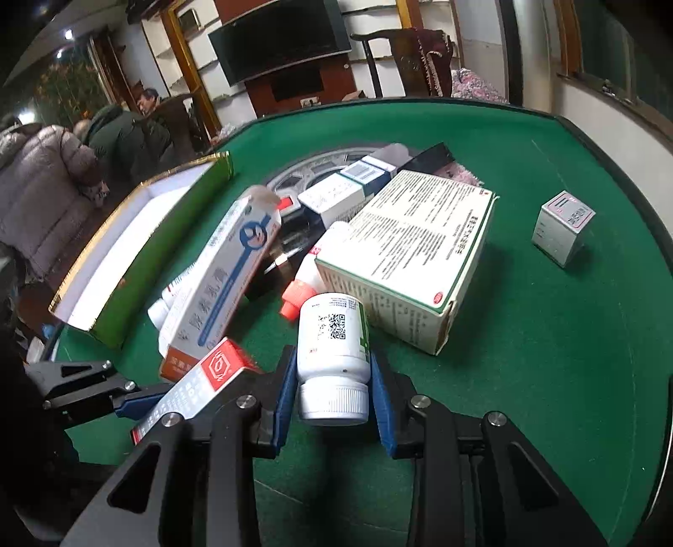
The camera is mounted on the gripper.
Q: Range to the point at x=366, y=130?
A: 0.333 metres
Q: I'm trying to figure out how much farther back the point at x=191, y=216 is than the point at x=467, y=296. Any idea?
A: 0.146 metres
Q: Of the two, the point at x=404, y=253 and the point at x=540, y=195, which is closest to the camera?
A: the point at x=404, y=253
